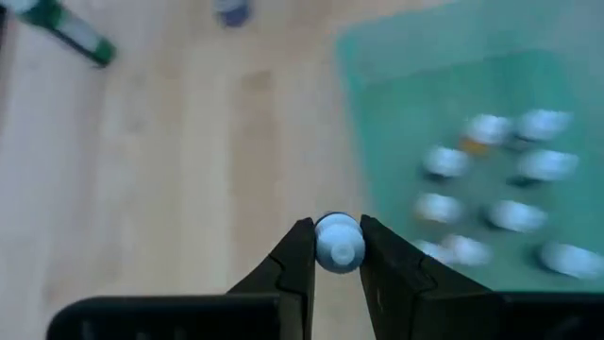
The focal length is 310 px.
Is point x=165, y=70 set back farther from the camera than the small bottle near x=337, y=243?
Yes
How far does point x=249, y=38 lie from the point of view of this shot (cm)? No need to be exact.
Approx. 31 cm
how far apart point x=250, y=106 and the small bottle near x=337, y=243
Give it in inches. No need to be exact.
Approx. 9 in
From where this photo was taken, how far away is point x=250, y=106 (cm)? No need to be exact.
Approx. 29 cm
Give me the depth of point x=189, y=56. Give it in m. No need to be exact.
Approx. 0.31 m
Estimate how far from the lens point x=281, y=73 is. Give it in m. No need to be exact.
Approx. 0.29 m
